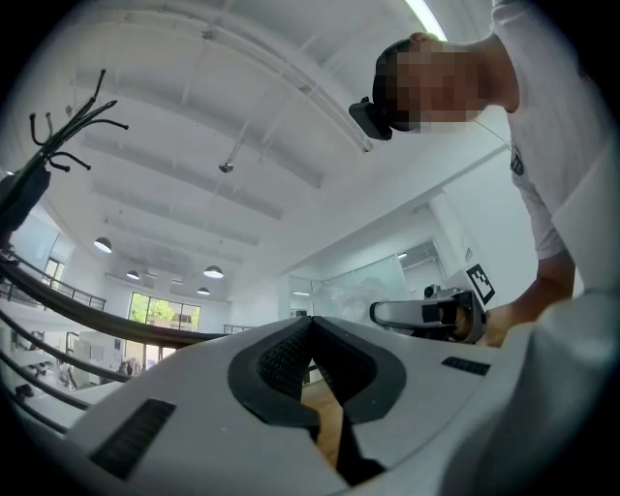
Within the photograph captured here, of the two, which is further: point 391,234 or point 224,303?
point 224,303

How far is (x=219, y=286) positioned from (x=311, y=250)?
676.6 cm

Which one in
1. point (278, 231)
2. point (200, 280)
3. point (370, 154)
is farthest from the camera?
point (200, 280)

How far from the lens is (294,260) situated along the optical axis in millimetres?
3453

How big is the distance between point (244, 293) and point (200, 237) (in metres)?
2.88

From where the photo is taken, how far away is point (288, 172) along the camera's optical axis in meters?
3.19

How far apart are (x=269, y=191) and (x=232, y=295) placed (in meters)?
5.48

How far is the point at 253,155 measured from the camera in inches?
105.24

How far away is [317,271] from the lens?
5509mm

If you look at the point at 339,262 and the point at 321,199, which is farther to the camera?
the point at 339,262

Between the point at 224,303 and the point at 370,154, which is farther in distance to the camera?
the point at 224,303

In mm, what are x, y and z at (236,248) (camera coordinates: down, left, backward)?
(19, 3044, -5606)

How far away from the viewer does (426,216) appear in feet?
11.29

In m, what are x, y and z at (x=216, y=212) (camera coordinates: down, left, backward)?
(-1.080, 2.885, -3.942)

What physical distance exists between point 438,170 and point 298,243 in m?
2.99

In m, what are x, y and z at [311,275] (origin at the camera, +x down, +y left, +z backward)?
(1.024, -0.004, -5.347)

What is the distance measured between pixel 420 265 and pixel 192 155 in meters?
7.84

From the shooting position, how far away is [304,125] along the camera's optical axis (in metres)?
2.25

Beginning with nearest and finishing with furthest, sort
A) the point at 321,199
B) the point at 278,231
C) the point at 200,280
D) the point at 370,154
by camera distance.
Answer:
1. the point at 370,154
2. the point at 321,199
3. the point at 278,231
4. the point at 200,280

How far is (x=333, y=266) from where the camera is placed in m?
5.26

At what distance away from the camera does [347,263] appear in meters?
4.92

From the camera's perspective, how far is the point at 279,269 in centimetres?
389.0

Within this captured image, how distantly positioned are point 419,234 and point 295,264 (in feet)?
11.35
